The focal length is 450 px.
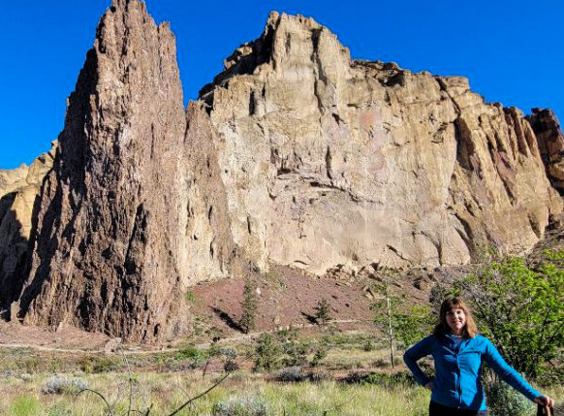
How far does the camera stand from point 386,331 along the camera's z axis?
1556 inches

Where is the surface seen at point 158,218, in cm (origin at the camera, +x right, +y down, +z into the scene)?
(-1136, 98, 3951)

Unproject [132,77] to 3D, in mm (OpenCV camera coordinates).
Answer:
(-14528, -12545, 42228)

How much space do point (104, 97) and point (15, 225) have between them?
1050 inches

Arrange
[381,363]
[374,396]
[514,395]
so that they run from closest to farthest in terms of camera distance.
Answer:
1. [514,395]
2. [374,396]
3. [381,363]

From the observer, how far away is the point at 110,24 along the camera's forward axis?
142 feet

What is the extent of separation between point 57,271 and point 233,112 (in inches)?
1292

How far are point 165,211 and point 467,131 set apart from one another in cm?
5915

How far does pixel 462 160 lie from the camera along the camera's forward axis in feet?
264

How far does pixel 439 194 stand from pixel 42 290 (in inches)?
2337

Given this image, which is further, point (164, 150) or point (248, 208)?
point (248, 208)

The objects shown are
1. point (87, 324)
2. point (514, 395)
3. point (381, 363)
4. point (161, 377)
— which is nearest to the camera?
point (514, 395)

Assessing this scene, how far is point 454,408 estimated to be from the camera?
397cm

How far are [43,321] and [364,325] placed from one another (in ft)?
108

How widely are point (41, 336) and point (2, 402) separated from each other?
94.1ft

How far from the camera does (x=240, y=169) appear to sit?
59.1 metres

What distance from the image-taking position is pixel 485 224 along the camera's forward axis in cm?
7546

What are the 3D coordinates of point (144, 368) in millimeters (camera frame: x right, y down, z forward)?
(-7068, 8227, 21669)

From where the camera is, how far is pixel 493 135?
285ft

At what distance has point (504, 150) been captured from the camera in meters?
86.6

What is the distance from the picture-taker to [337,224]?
6649 centimetres

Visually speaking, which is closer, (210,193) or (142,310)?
(142,310)

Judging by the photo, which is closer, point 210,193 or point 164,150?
point 164,150
